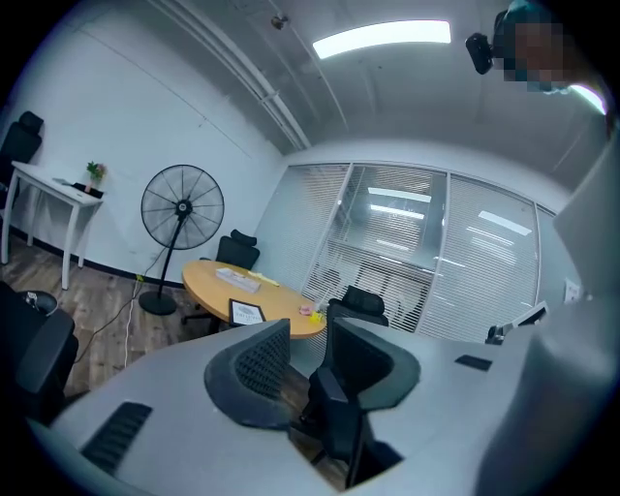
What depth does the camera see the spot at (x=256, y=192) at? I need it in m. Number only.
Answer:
2.082
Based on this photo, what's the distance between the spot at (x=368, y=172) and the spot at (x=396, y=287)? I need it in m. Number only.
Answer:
1.263
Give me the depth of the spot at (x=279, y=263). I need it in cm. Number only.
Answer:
169.1
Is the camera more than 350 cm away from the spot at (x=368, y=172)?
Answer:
no
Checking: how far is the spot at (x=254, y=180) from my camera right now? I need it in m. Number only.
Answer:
2.026
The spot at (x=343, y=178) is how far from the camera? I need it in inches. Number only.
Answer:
64.7
